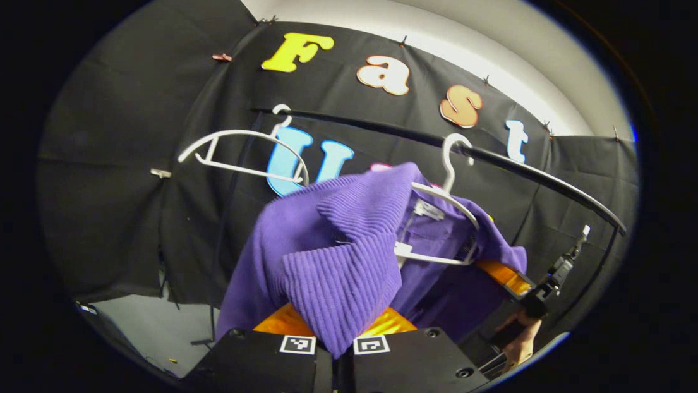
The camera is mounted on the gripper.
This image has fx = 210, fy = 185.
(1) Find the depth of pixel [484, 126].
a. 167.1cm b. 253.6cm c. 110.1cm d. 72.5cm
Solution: d.
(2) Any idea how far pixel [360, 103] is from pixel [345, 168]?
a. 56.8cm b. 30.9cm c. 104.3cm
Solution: b.
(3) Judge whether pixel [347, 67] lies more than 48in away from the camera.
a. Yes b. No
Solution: b.
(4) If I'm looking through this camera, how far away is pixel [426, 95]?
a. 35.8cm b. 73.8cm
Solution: b.
